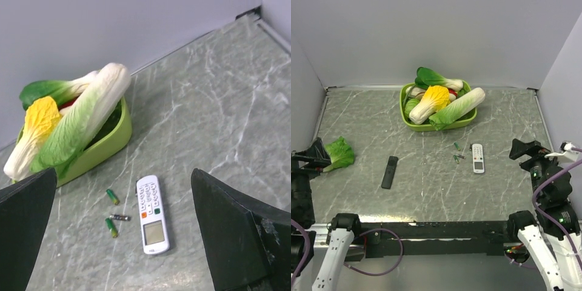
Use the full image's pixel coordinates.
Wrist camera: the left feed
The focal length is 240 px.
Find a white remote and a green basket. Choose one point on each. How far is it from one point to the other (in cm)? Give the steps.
White remote: at (152, 214), depth ≈ 42.6 cm
Green basket: at (105, 145), depth ≈ 52.7 cm
Offset in the image plane ≈ 15.4 cm
Depth offset = 52.7 - 42.6 = 10.1 cm
Total distance = sqrt(offset in the image plane^2 + depth offset^2) = sqrt(15.4^2 + 10.1^2) = 18.4 cm
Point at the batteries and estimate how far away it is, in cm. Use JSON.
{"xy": [121, 217], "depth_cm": 47.3}
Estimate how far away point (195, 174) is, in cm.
14.4
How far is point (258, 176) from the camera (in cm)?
39.1
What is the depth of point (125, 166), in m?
0.546
